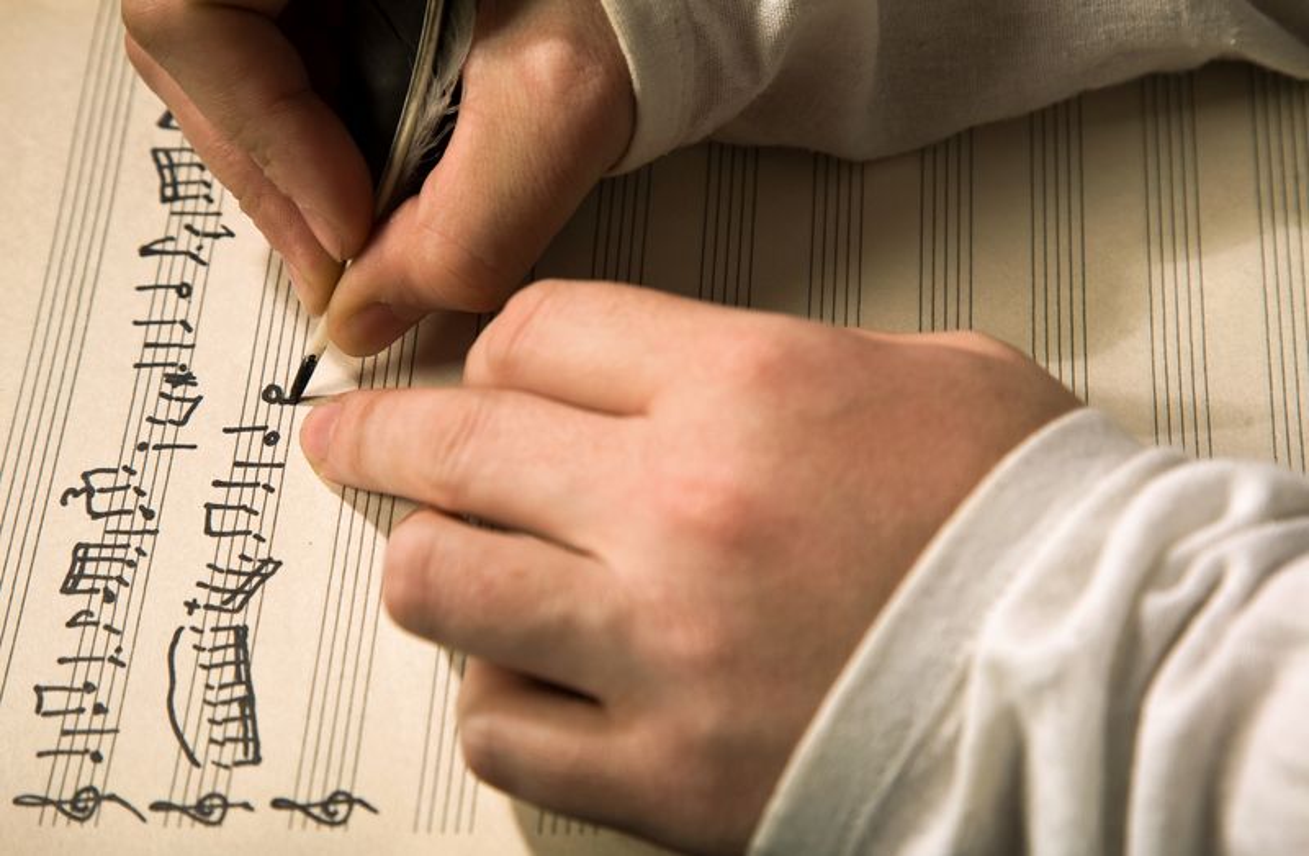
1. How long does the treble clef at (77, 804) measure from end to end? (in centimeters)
Probably 2.3 centimeters.
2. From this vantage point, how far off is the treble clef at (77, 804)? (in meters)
Approximately 0.308 meters.
